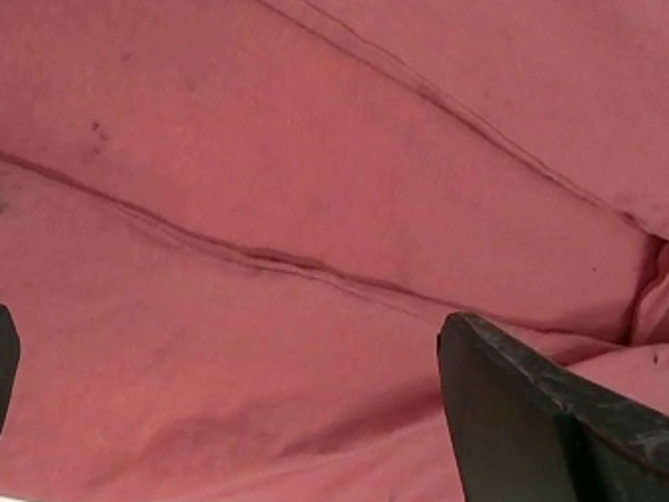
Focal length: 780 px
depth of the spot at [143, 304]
about 27.0 cm
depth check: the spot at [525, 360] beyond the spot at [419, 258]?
nope
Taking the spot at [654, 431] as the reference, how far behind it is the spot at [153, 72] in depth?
about 16.0 cm
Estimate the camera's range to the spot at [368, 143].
about 29.6 cm
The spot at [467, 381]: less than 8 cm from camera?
nope
